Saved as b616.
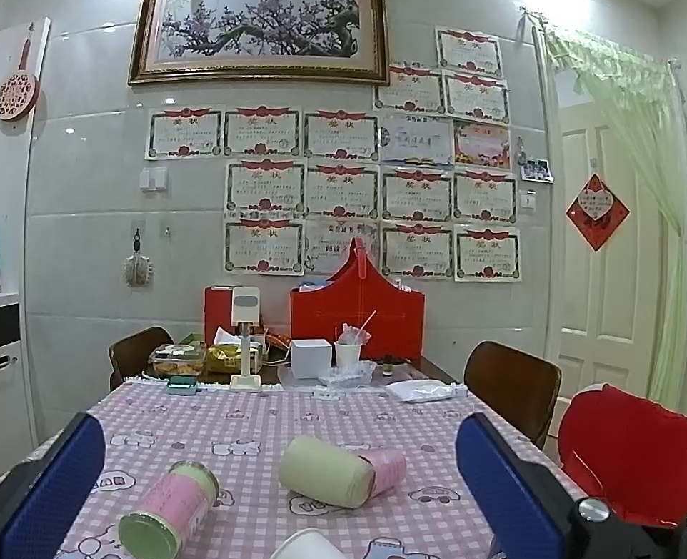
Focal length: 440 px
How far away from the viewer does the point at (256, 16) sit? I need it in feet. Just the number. 5
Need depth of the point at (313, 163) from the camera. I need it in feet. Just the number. 5
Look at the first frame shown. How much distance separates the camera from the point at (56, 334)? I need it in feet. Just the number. 5
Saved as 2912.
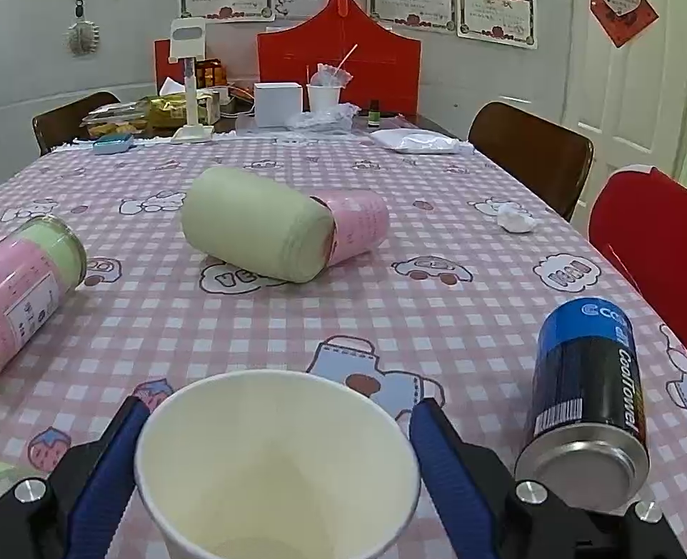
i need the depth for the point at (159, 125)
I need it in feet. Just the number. 3
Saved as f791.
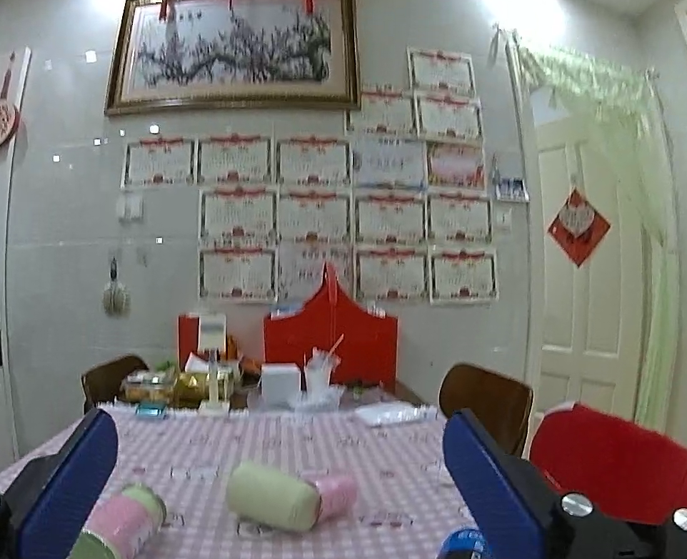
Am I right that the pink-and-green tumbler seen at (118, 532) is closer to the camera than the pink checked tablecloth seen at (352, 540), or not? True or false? true
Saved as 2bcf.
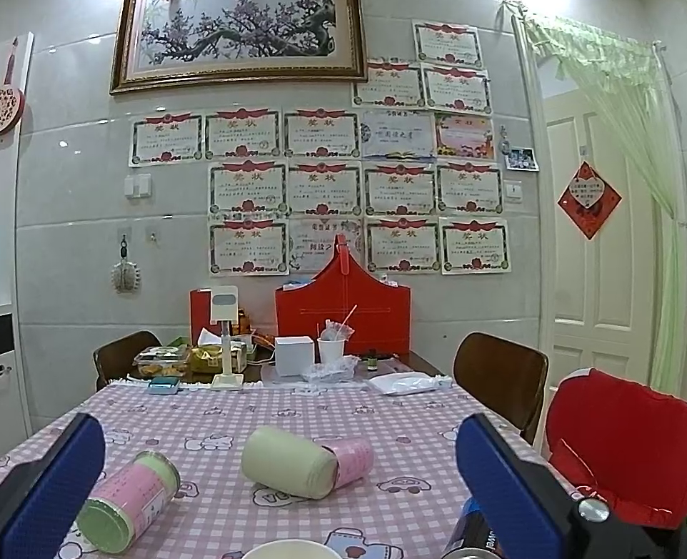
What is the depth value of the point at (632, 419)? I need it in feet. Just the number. 2
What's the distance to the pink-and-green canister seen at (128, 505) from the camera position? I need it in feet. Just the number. 1
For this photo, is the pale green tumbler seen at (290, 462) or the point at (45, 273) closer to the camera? pale green tumbler seen at (290, 462)
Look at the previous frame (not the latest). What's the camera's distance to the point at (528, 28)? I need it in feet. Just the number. 5
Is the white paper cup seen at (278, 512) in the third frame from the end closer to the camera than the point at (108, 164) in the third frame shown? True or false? true
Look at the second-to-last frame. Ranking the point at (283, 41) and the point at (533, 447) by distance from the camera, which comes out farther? point at (283, 41)
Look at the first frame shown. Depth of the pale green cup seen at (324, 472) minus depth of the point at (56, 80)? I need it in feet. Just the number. -3
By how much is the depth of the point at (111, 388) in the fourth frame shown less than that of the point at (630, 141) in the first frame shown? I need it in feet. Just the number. 2
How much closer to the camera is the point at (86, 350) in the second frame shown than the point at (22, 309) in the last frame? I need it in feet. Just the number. 4
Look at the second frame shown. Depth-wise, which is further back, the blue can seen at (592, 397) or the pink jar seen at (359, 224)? pink jar
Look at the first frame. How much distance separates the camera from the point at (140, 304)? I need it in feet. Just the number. 5
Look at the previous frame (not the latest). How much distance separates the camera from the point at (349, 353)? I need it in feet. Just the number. 4
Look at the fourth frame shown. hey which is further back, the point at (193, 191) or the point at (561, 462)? point at (193, 191)
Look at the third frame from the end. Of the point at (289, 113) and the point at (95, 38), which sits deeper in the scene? point at (95, 38)
